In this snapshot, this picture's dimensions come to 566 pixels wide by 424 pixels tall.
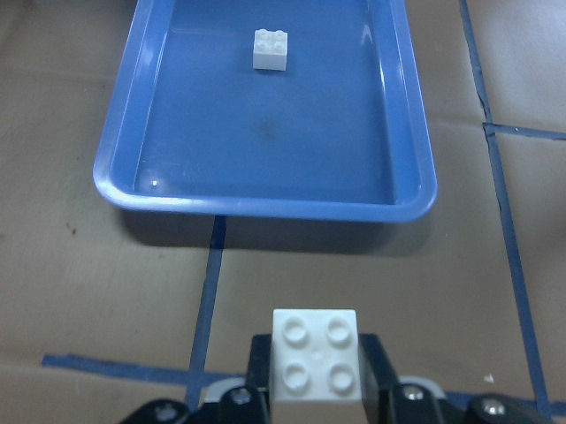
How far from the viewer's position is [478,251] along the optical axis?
0.33 m

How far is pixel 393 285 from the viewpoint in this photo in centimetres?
31.3

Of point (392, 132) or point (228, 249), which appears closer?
point (228, 249)

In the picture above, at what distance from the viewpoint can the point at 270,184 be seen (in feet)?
1.14

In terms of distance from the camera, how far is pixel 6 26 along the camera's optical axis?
408 millimetres

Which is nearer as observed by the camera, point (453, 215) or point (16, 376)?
point (16, 376)

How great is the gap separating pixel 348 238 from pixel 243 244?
0.08 m

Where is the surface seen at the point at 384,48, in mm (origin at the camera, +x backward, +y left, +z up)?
(-417, -101, 167)

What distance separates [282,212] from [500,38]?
347mm

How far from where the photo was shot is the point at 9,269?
296 mm

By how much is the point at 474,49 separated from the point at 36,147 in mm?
445

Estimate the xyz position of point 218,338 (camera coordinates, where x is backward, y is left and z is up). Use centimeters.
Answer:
(-28.5, 4.6, -8.8)

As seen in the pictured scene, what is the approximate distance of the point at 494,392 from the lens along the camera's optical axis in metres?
0.28

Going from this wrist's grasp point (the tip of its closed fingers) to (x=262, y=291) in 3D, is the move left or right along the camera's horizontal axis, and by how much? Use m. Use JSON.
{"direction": "left", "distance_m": 0.028}

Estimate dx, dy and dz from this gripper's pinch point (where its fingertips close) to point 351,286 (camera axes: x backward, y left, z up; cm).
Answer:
(-15.0, -3.8, 0.1)

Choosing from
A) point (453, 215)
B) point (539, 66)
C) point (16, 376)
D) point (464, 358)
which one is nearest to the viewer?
point (16, 376)

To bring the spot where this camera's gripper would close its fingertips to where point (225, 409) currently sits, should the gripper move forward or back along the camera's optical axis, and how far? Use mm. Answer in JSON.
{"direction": "back", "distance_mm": 53}

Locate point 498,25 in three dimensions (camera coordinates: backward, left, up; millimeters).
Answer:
(-468, -244, 214)

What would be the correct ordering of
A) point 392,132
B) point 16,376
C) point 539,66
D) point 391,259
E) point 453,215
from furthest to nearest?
point 539,66 > point 392,132 > point 453,215 > point 391,259 > point 16,376

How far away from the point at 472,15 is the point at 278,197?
0.34 metres

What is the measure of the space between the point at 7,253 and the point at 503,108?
45.5cm

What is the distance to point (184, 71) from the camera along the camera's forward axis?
398 millimetres

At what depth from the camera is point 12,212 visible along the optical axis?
1.037 feet

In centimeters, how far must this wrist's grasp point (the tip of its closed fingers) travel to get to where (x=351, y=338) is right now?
1.8

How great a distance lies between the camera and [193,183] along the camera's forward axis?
341mm

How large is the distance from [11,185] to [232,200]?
7.12 inches

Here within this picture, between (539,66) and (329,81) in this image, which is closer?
(329,81)
